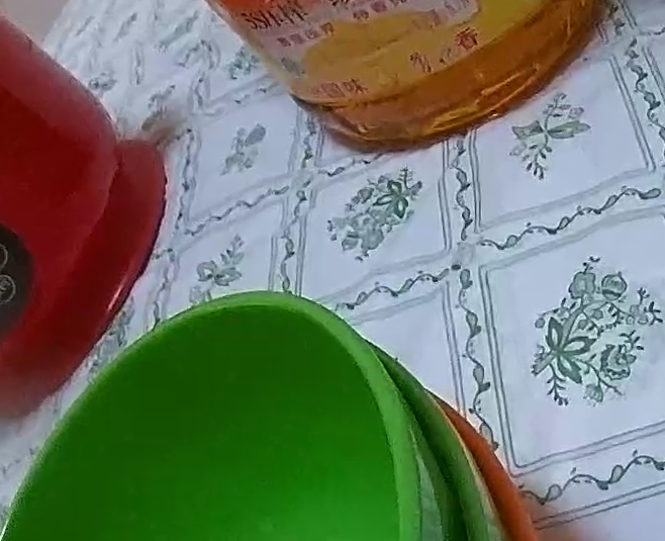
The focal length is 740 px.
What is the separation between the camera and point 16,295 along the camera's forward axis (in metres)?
0.39

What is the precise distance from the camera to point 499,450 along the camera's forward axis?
0.24 metres

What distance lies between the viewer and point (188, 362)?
0.17 meters

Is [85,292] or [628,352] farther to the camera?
[85,292]

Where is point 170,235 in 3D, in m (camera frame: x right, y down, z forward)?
(-0.096, -0.024, 0.444)

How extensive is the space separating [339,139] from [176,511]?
26.0cm

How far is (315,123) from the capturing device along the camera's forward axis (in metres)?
0.42

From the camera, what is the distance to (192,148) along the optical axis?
0.48m

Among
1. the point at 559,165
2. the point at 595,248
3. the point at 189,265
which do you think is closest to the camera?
the point at 595,248

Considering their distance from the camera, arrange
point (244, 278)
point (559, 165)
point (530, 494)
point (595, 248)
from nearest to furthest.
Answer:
point (530, 494)
point (595, 248)
point (559, 165)
point (244, 278)

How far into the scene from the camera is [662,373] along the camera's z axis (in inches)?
8.60

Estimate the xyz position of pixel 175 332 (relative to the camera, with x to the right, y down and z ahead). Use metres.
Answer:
(-0.035, 0.013, 0.167)

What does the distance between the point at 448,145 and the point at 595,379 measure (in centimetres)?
15.2

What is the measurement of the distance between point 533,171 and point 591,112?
3.8cm

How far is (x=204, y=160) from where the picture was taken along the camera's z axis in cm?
46.5

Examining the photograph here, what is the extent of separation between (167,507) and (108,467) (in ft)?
0.06

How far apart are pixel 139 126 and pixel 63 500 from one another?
0.41 metres

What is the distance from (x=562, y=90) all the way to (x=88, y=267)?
273 mm

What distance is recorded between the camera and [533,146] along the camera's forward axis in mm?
308

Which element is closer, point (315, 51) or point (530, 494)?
point (530, 494)

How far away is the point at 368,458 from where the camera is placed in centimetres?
15.8

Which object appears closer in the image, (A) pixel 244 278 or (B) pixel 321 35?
(B) pixel 321 35

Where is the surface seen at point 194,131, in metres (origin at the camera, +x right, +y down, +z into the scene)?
(-0.092, -0.093, 0.491)
